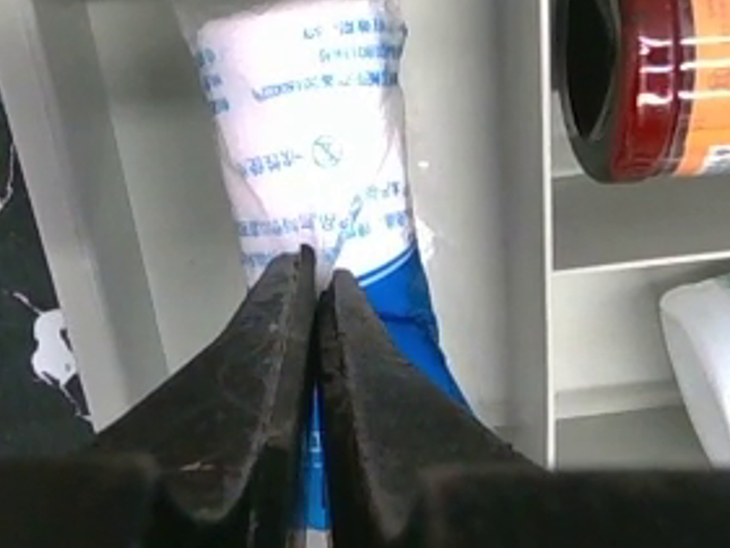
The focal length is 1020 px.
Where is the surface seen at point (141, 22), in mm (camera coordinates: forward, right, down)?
(189, -42, -48)

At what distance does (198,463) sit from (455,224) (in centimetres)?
14.7

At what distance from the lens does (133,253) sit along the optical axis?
21.0cm

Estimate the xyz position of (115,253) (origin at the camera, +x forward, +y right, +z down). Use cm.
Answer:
(19.5, -4.8, -0.4)

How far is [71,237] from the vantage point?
0.175 m

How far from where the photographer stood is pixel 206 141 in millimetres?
204

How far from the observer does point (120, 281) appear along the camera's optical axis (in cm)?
19.8

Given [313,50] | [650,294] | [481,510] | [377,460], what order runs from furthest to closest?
1. [650,294]
2. [313,50]
3. [377,460]
4. [481,510]

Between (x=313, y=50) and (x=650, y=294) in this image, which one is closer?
(x=313, y=50)

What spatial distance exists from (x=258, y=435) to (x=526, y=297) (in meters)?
0.130

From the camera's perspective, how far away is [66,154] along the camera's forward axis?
0.167 m

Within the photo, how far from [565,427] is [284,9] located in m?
0.146

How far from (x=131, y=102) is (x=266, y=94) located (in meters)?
0.066

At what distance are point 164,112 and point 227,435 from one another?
0.414 feet

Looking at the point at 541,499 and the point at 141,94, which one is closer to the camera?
the point at 541,499

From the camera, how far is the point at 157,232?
21.4 cm

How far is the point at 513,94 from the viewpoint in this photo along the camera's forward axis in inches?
7.51

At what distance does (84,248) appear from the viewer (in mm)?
177

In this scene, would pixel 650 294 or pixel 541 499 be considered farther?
pixel 650 294

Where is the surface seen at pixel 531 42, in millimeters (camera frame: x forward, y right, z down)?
(169, 28, -39)

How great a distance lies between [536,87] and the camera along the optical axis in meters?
0.170

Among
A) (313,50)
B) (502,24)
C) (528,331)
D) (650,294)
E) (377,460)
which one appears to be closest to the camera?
(377,460)

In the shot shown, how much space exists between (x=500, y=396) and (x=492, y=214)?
0.050 meters
